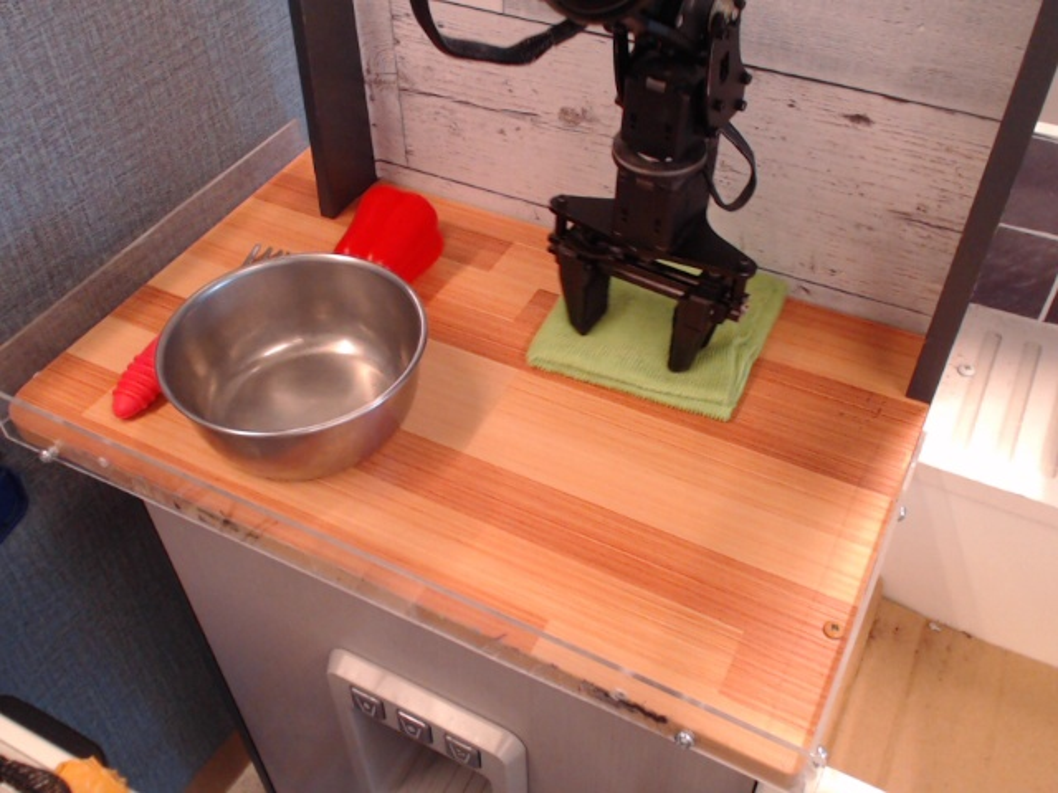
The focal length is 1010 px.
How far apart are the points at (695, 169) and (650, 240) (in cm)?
4.1
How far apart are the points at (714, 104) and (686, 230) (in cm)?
7.2
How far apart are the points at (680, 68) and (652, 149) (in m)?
0.033
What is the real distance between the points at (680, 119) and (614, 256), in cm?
8.9
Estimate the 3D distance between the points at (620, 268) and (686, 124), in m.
0.088
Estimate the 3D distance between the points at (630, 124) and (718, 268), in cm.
7.4
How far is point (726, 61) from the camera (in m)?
0.387
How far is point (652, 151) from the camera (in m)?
0.412
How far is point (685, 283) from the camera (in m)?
0.457
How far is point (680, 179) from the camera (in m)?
0.411
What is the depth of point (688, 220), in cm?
45.0
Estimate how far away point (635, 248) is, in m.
0.446
